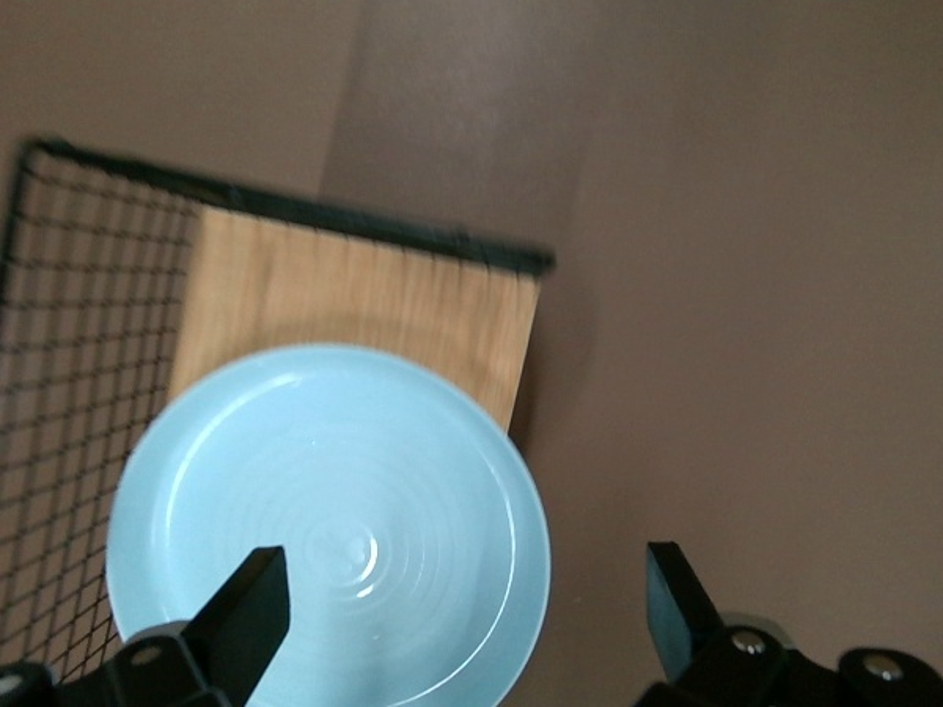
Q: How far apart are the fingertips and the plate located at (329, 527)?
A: 12.3 centimetres
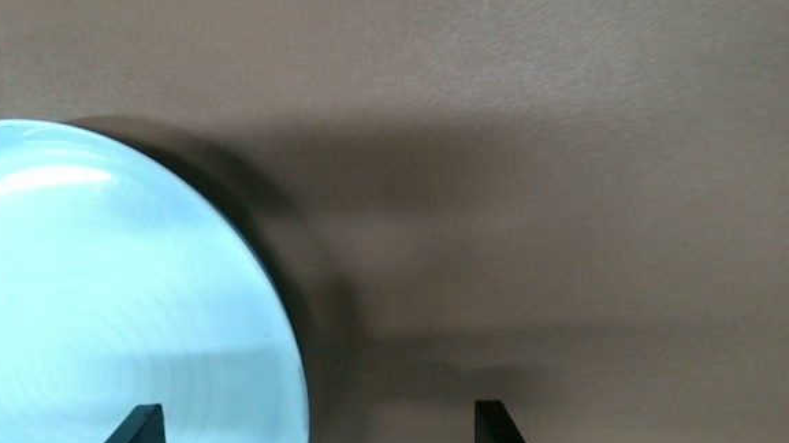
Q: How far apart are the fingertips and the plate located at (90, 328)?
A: 9.7 centimetres
